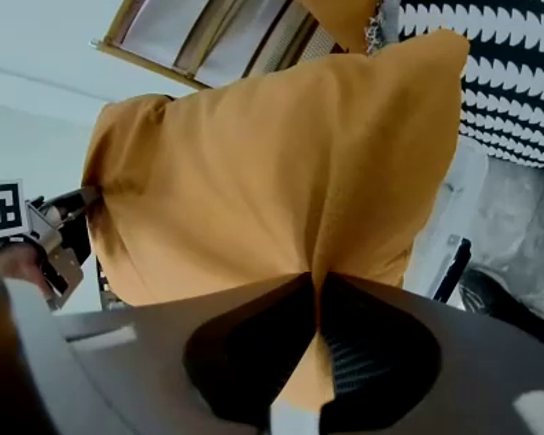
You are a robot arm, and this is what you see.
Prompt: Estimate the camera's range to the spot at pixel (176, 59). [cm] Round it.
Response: 61 cm.

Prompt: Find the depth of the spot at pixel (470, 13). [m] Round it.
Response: 0.09 m.

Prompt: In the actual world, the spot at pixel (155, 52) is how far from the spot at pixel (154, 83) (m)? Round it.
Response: 0.11 m.

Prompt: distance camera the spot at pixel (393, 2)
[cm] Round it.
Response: 15 cm.

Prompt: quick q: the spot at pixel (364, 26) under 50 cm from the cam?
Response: Yep.

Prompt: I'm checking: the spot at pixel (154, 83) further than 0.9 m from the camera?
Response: Nope.

